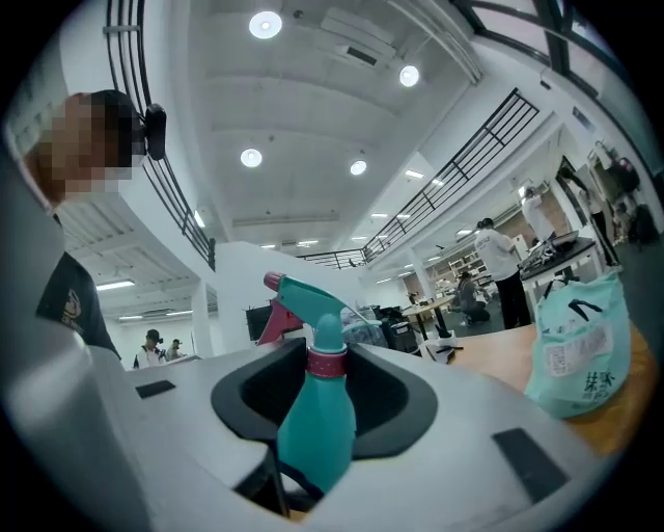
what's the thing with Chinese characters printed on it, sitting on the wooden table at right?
a bag
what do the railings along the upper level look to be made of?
They look like dark painted metal.
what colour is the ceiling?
The ceiling is white.
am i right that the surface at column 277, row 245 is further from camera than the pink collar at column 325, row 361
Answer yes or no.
Yes
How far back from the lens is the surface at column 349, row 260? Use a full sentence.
The estimated depth of the surface at column 349, row 260 from the camera is 5.94 meters.
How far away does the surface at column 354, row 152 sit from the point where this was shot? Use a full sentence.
Seen from the camera, the surface at column 354, row 152 lies at a depth of 3.97 meters.
